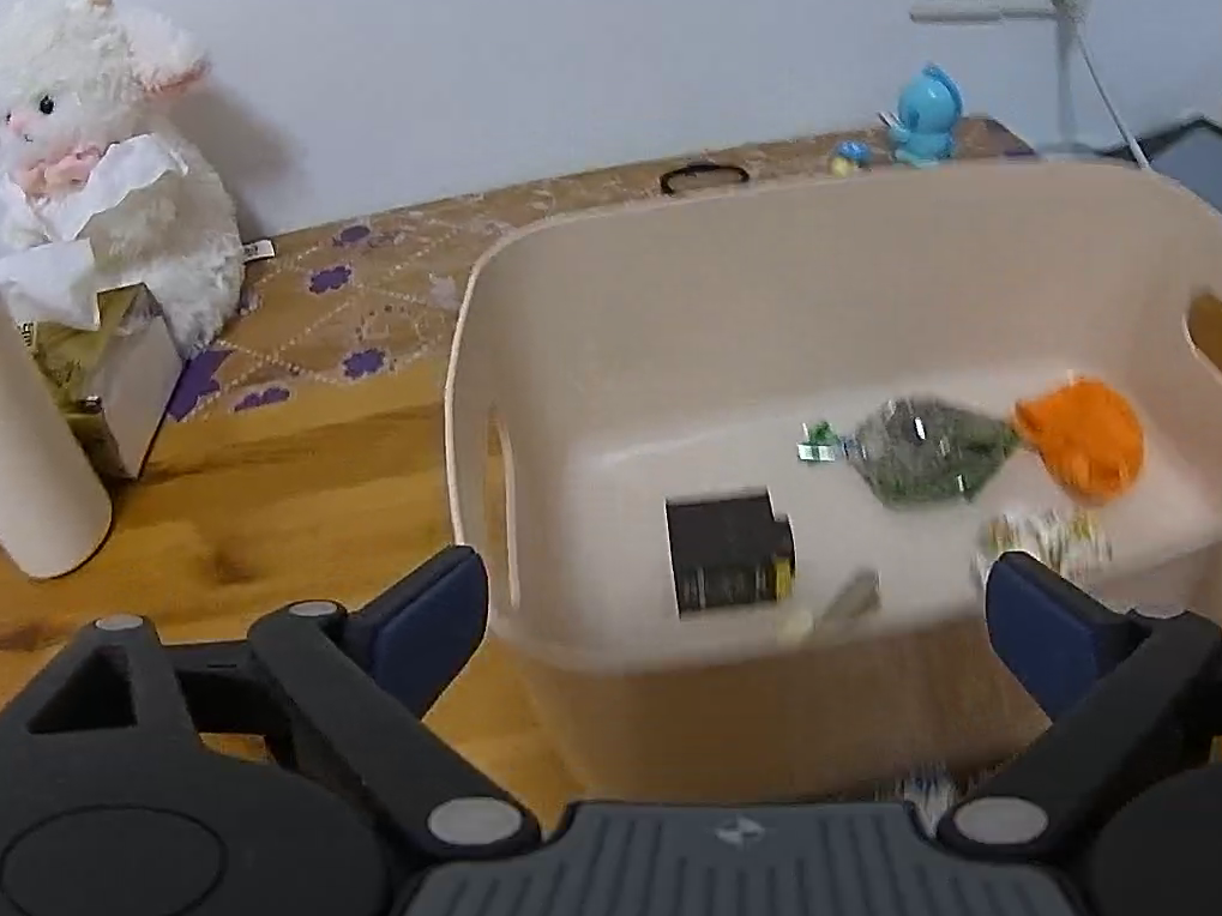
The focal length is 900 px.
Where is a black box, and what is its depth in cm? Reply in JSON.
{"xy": [730, 554], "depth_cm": 31.6}
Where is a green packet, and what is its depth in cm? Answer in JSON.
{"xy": [926, 449], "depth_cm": 36.9}
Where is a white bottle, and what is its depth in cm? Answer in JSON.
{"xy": [2, 416], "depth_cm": 28.6}
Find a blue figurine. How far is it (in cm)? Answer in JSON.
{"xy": [926, 116], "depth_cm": 61.4}
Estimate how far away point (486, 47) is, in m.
0.566
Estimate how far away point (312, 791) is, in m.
0.059
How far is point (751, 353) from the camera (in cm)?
38.7
